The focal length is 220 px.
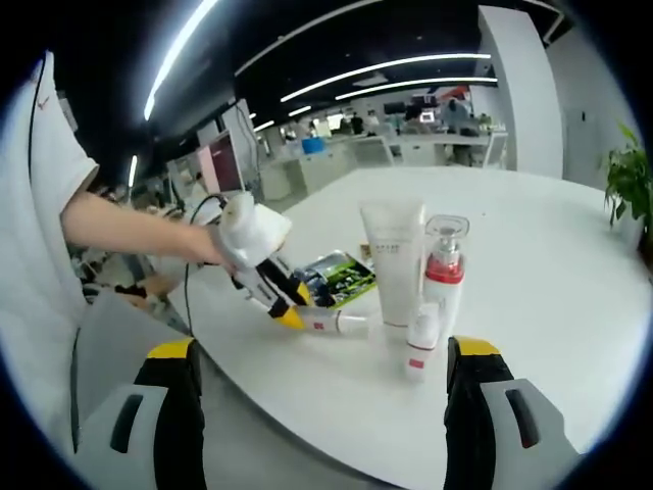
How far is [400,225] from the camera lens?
0.605 ft

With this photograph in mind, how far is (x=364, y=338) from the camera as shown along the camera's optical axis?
10.93 inches

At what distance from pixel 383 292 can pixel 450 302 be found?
0.256 feet

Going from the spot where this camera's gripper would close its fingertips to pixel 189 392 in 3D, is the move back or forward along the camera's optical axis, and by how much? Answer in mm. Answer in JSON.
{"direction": "back", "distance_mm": 68}

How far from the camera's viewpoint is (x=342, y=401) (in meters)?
0.203

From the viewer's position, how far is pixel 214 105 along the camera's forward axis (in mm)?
497

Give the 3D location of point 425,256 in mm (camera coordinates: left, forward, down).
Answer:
(-96, 187, 10)

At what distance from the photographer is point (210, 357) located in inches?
11.78

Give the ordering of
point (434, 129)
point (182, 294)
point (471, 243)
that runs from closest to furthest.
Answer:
point (471, 243)
point (182, 294)
point (434, 129)

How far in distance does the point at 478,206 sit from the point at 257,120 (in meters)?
5.049

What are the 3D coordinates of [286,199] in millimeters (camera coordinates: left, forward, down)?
(629, 3598, -799)

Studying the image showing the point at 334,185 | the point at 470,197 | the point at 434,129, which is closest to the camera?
the point at 470,197

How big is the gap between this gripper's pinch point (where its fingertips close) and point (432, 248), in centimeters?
11.3

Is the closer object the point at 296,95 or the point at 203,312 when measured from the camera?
the point at 203,312

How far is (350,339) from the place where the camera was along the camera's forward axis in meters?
0.282

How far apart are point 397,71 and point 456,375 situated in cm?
506.9

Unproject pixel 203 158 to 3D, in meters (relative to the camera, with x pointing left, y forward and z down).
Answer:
(0.521, 0.785, -0.382)

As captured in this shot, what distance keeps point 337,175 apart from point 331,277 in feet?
8.344

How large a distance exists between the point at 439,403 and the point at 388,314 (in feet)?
0.423

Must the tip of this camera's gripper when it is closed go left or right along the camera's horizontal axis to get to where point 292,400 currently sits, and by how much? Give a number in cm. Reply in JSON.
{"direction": "left", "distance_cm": 4.9}

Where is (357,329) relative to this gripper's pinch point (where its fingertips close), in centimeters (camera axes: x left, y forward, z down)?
(-3.7, 15.8, 6.1)

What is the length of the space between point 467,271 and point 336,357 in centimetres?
26.9

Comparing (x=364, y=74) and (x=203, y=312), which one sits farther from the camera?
(x=364, y=74)

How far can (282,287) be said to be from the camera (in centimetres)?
32.0

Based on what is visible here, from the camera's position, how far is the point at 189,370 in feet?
0.234

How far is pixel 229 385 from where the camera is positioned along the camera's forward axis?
24.7cm

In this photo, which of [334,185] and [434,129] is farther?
[434,129]
